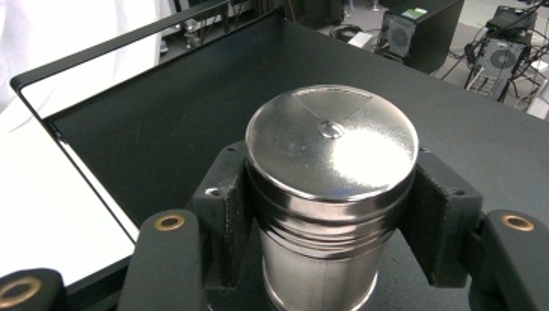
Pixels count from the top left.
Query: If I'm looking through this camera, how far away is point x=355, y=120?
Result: About 0.07m.
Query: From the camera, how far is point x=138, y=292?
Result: About 0.05m.
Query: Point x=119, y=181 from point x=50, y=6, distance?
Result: About 1.60m.
